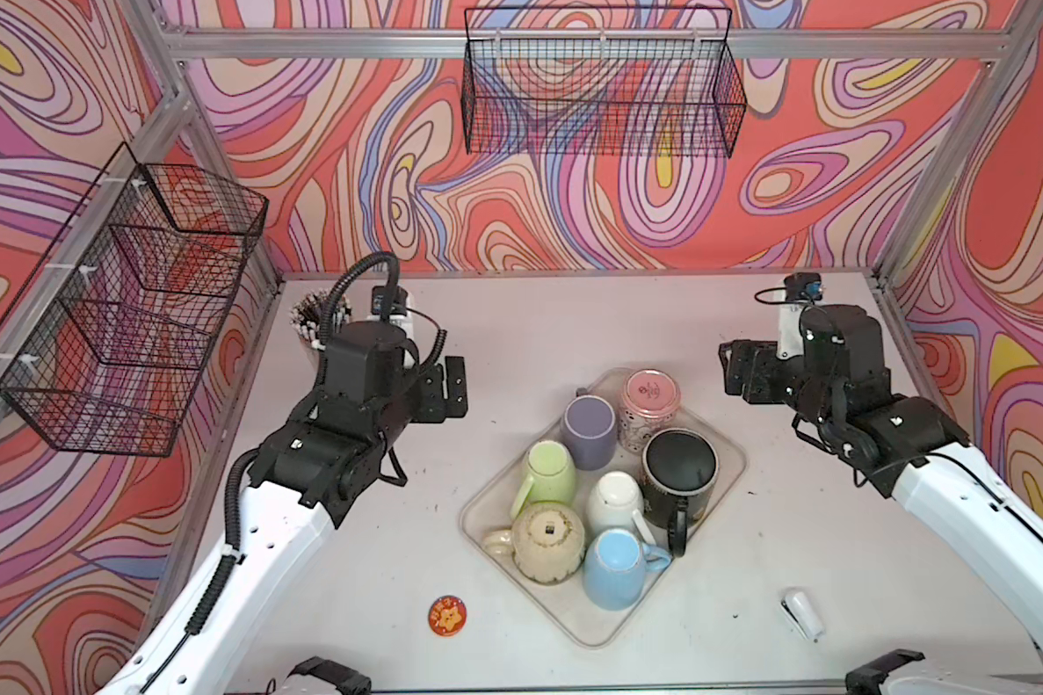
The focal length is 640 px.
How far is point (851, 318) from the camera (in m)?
0.59
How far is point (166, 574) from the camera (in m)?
0.92
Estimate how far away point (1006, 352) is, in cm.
94.3
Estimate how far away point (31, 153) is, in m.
0.70
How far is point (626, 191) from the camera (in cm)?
114.2
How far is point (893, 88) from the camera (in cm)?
99.5
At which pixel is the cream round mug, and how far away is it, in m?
(546, 541), 0.812 m
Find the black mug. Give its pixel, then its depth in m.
(678, 484), 0.825 m
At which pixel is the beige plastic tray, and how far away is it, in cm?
(594, 505), 85.3 cm
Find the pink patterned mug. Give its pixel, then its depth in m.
(650, 396), 0.919 m
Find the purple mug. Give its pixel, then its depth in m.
(589, 421), 0.929 m
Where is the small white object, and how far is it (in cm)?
(800, 611), 81.6 cm
